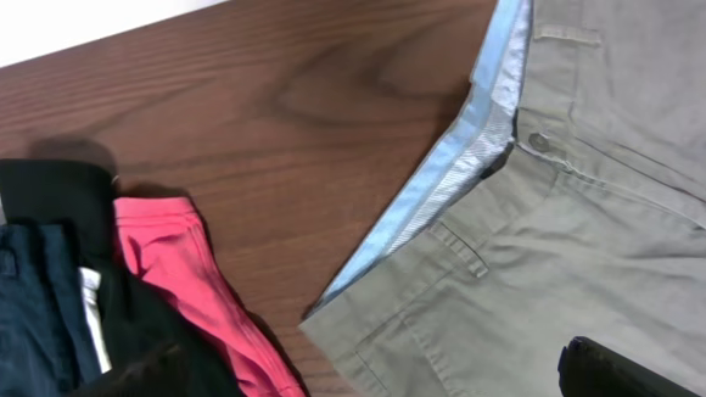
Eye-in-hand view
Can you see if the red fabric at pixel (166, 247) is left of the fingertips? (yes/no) Yes.
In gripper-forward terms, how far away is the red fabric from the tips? 0.196 m.
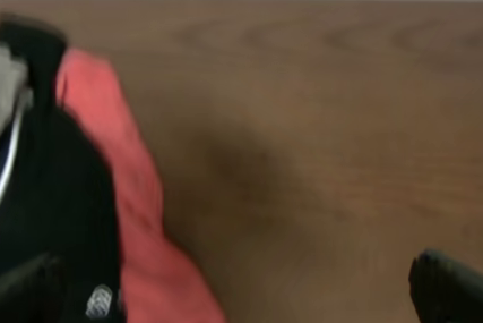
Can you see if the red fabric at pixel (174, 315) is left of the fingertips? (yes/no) Yes.
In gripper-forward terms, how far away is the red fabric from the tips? 0.128 m.
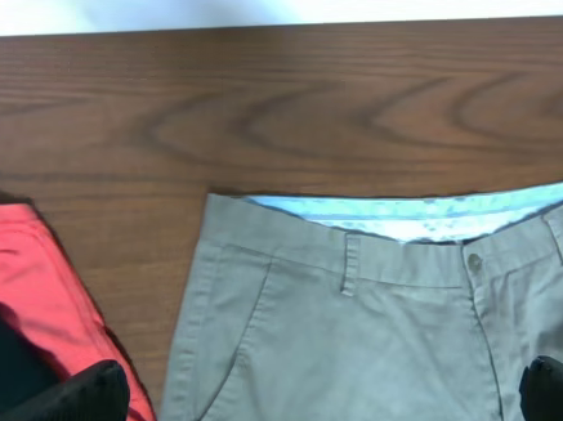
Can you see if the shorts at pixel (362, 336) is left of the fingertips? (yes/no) No.
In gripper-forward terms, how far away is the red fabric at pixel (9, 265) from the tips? 0.194 m.
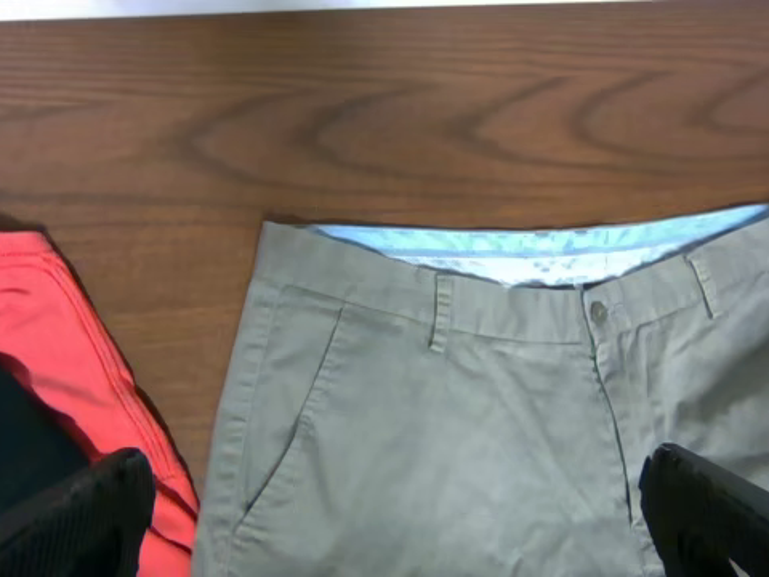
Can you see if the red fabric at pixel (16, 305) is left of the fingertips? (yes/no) Yes.
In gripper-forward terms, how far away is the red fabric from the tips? 0.201 m.
